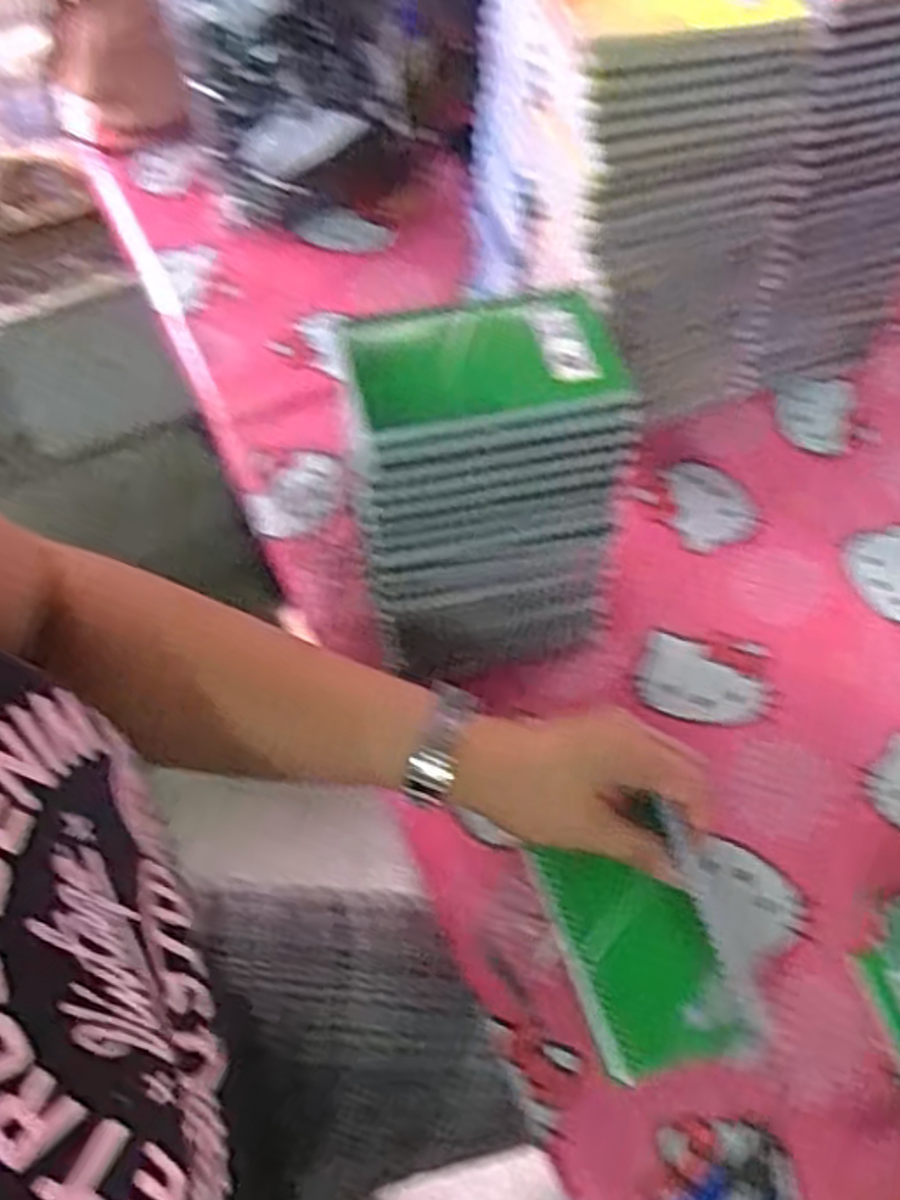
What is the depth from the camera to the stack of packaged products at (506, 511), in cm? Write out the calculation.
Opposite edges: (469, 300), (467, 679)
Actual size across the view ≈ 21.1 cm
Size in the image = √((469 - 467)² + (679 - 300)²) = 379 px
Focal length ≈ 1020 px
Depth = focal length × actual size / size in the image = 1020 × 21.1 / 379 = 56.8 cm
